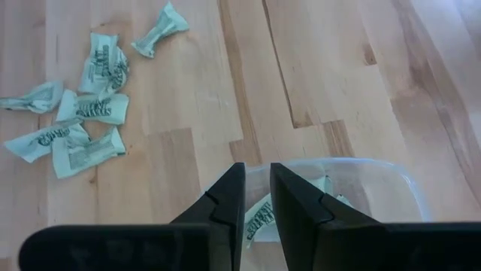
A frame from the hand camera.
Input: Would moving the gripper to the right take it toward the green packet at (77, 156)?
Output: Nope
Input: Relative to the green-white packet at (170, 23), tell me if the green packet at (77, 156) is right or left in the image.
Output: left
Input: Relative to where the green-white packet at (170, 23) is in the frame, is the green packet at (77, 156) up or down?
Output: down
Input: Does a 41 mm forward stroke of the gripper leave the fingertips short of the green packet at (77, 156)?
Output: Yep
